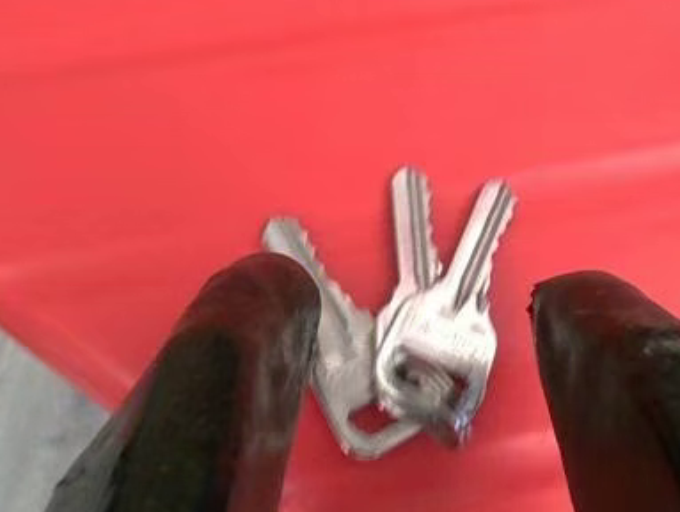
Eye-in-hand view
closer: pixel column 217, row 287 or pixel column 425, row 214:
pixel column 217, row 287
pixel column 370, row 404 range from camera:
11.8cm
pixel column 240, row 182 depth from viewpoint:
13.4cm
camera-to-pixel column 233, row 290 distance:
8.4cm
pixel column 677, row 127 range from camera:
13.1cm
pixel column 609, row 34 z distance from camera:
13.8cm
